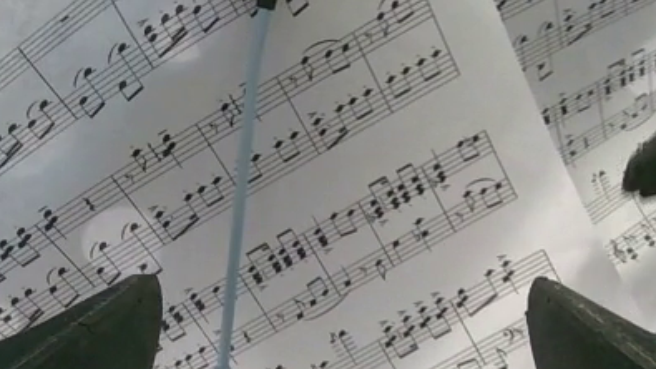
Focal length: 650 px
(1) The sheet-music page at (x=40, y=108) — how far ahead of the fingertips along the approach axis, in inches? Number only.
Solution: 1.2
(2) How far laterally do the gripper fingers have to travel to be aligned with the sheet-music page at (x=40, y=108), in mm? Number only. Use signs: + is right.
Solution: -69
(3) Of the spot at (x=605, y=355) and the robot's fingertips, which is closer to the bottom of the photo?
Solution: the spot at (x=605, y=355)
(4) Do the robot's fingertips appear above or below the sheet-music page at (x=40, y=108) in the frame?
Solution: below
